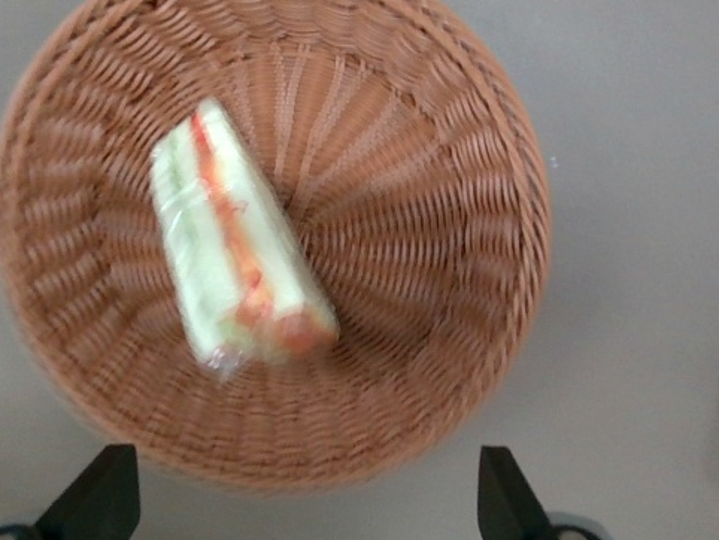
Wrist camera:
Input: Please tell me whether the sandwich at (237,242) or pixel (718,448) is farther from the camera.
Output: pixel (718,448)
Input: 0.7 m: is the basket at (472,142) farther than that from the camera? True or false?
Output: false
